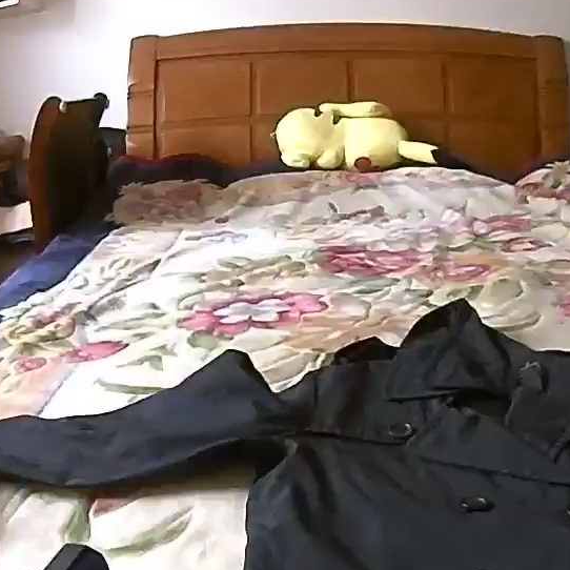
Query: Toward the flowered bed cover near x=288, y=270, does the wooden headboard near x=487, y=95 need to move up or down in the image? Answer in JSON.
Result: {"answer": "down"}
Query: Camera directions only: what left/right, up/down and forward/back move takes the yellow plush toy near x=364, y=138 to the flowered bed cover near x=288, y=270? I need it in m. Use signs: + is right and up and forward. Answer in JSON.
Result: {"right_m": -0.112, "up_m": -0.471, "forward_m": -0.635}
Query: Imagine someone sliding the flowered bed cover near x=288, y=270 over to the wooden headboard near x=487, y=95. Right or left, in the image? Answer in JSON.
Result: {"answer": "right"}
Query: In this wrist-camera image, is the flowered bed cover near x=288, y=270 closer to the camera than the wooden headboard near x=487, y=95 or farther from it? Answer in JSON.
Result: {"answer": "closer"}
